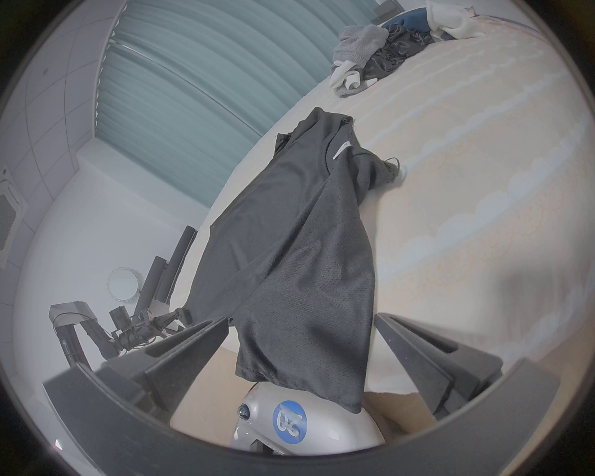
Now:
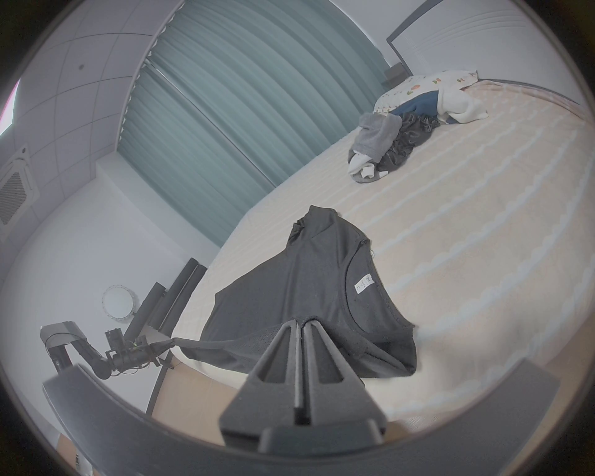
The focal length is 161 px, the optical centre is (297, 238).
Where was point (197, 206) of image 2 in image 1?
[185, 171]
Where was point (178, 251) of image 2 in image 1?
[173, 222]
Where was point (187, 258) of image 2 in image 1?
[184, 227]
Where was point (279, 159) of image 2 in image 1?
[264, 107]
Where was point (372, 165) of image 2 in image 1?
[356, 73]
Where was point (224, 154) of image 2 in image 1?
[204, 111]
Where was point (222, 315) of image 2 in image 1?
[205, 266]
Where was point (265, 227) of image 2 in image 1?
[248, 172]
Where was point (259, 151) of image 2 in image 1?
[241, 101]
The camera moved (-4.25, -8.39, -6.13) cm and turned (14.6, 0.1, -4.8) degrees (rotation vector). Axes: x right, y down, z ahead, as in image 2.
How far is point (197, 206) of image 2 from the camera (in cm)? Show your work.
Same point in image 1: (185, 171)
Lens distortion: too large to triangulate
Depth ~ 216.1 cm
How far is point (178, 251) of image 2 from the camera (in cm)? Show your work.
Same point in image 1: (173, 222)
Lens distortion: too large to triangulate
Depth ~ 214.0 cm
